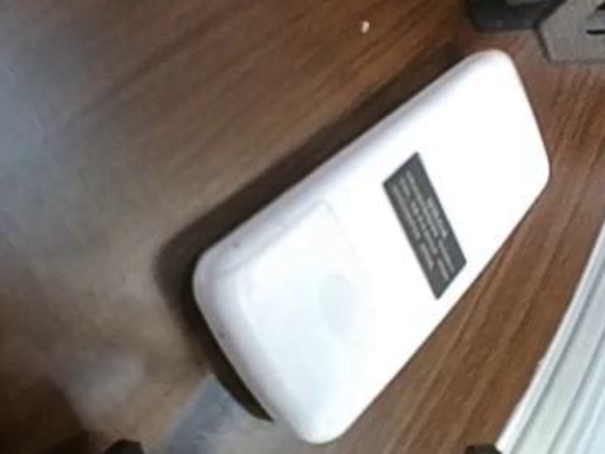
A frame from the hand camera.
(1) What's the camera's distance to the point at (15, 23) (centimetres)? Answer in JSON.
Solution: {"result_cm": 10}
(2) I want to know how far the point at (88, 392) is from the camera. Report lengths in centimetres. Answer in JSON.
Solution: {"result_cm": 11}
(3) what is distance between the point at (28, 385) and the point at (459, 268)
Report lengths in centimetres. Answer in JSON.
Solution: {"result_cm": 11}
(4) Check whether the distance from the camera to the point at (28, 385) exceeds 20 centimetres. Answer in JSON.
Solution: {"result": false}
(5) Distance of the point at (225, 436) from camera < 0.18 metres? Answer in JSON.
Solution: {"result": true}
